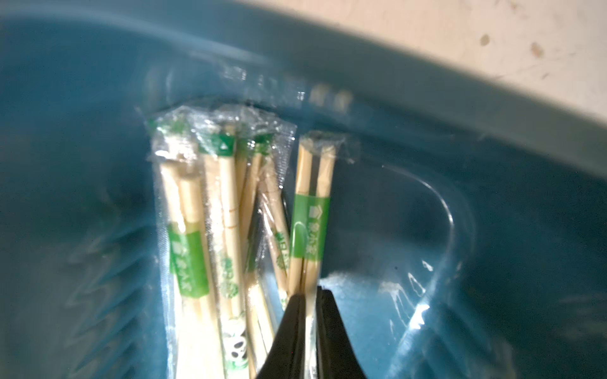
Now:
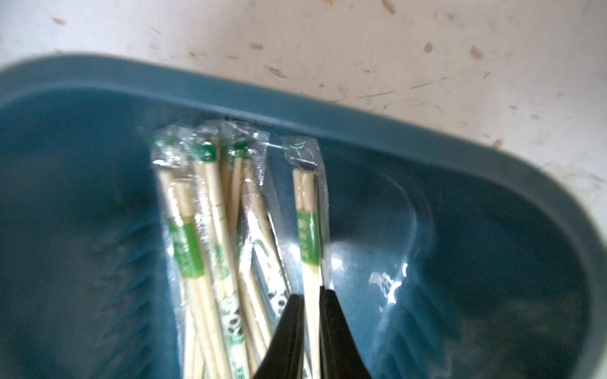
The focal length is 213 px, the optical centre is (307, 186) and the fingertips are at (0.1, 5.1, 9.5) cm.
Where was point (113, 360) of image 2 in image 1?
out of view
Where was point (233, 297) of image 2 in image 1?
[240, 318]
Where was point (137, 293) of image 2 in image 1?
[122, 310]
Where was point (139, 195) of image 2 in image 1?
[131, 193]
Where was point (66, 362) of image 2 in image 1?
out of view
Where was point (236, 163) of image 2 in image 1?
[255, 159]
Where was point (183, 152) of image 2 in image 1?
[192, 142]
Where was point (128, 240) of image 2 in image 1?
[114, 248]
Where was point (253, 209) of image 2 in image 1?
[269, 217]
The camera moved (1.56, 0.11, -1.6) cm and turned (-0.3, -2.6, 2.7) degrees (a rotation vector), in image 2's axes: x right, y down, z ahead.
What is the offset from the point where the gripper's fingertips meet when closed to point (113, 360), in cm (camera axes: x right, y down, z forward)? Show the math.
In image 1: out of view, so can't triangulate
Depth by eye: about 10.7 cm
Right of the camera: about -9.8 cm
Down from the camera: about 8.2 cm
From the fingertips = (right, down, depth) - fingertips = (-9.8, 8.2, 10.7) - (0.1, 5.1, 9.5) = (-9.9, 3.1, 1.2) cm
Between the fingers? no
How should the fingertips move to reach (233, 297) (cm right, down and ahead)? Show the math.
In image 1: (240, 318)
Lens distortion: small
Corrected for the turn = (240, 318) rotated by (0.3, 2.6, -2.7) degrees = (257, 318)
Parallax in x = 257 - 233 = 24 px
Pixels from centre = 257 - 307 = -50 px
Depth = (focal length * move right - pixels from centre * move ahead) / parallax = (213 * 1.56 - (-50) * (-1.6)) / 24 = (332.28 - 80) / 24 = 252.28 / 24 = 10.5 cm
Right of the camera: about -3.6 cm
Down from the camera: about 5.2 cm
From the fingertips = (right, down, depth) - fingertips = (-3.6, 5.2, 10.5) - (0.1, 5.1, 9.5) = (-3.7, 0.1, 1.0) cm
Between the fingers? maybe
